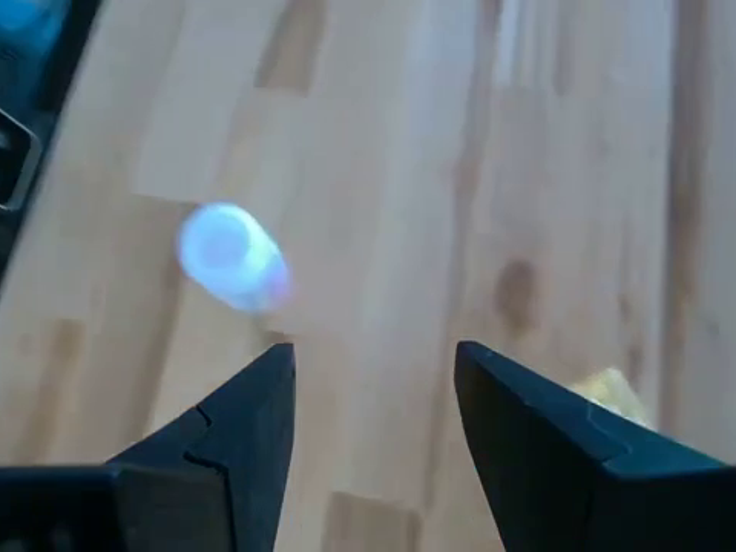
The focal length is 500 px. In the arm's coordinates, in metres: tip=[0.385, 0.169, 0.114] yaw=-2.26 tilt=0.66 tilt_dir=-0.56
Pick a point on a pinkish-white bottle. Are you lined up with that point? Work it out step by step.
Pinkish-white bottle: pixel (226, 256)
Going straight down, the gripper lands at: (388, 394)
Error right in the image ≈ -0.056 m
Error up in the image ≈ 0.044 m
Image right, in the arm's axes = (cos(yaw), sin(yaw)) = (cos(-2.26), sin(-2.26)) = (-0.636, -0.772)
Image up, in the arm's axes = (-sin(yaw), cos(yaw)) = (0.772, -0.636)
Move = error right × image right + error up × image up = -0.056 × (-0.636, -0.772) + 0.044 × (0.772, -0.636) = (0.070, 0.015) m
Goal = tip + move = (0.385, 0.169) + (0.070, 0.015) = (0.455, 0.184) m
Distance to move = √(0.070² + 0.015²) = 0.072 m
Lined up (within 0.02 m)? 0.072 ≥ 0.02, so no
